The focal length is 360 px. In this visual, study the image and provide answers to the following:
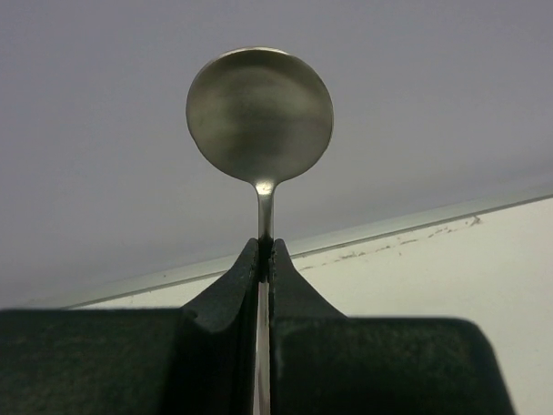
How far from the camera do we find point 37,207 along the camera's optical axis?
1.165ft

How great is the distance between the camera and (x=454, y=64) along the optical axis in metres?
0.323

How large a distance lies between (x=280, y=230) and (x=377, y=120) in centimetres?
17.0

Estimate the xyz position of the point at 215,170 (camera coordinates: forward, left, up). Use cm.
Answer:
(36.1, 6.2, 3.7)

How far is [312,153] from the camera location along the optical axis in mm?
129

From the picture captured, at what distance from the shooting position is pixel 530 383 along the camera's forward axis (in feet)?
0.928

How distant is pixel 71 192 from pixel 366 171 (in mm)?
307

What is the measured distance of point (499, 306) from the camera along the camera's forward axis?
0.332 metres

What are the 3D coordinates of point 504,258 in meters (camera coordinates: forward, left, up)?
(0.368, -0.242, -0.054)

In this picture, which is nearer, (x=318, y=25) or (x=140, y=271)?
(x=318, y=25)

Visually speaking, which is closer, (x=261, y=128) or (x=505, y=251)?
(x=261, y=128)

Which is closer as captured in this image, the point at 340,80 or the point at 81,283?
the point at 340,80

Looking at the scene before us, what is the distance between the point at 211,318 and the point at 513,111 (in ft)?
1.380

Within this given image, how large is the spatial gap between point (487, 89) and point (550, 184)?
193 millimetres

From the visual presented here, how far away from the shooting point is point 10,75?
0.884 ft

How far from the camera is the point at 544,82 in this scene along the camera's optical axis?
0.354 meters

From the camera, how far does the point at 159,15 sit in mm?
258

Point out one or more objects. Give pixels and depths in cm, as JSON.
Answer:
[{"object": "round spoon", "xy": [258, 113], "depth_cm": 12.3}]
